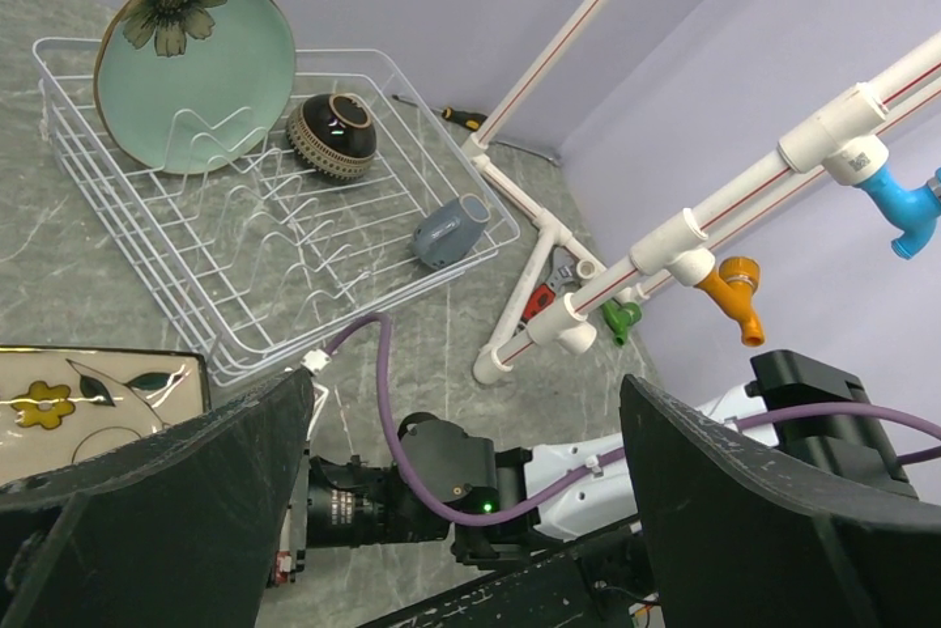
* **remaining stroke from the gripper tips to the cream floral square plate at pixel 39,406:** 4 inches.
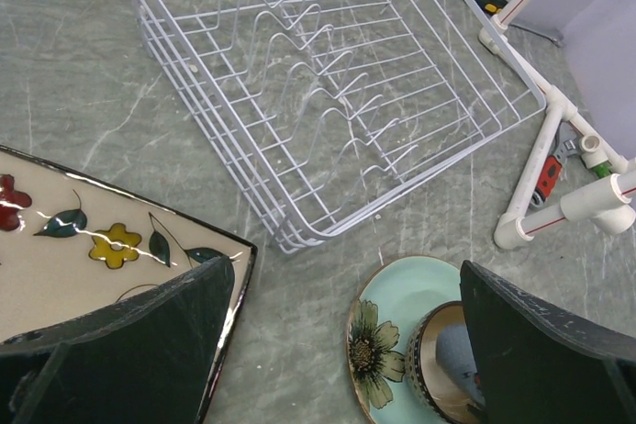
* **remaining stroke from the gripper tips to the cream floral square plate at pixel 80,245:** 3 inches.
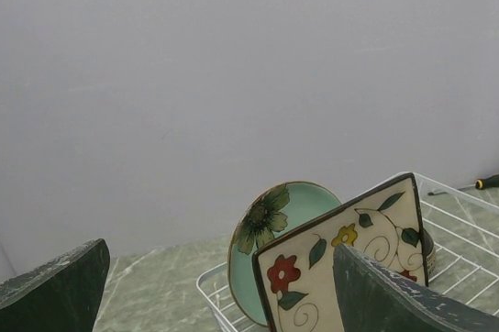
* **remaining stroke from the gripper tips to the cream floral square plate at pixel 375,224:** 7 inches.
